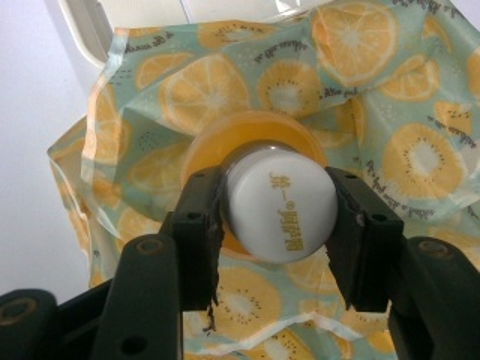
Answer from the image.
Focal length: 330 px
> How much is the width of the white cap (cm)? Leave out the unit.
3.0
